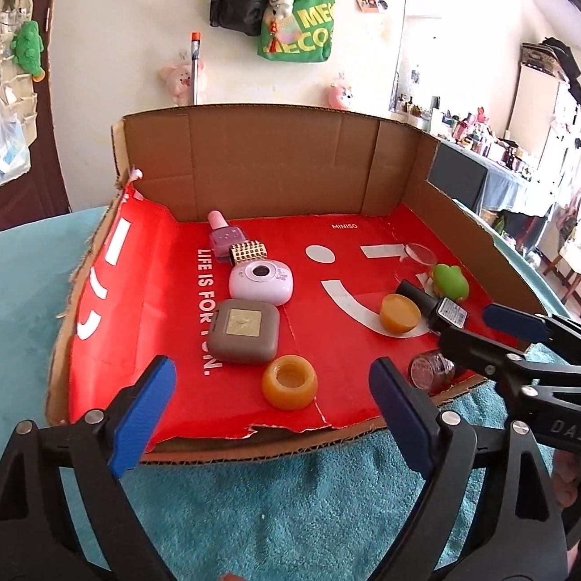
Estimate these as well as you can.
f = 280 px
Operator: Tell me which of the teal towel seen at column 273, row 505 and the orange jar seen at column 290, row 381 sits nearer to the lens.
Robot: teal towel
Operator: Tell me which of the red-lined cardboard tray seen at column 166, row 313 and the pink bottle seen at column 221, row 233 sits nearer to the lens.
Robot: red-lined cardboard tray
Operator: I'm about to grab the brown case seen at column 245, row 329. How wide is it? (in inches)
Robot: 1.9
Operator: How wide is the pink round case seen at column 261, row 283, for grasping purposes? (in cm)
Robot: 5.1
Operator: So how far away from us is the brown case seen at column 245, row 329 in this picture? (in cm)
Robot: 18.6
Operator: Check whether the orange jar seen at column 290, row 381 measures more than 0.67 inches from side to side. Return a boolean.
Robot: true
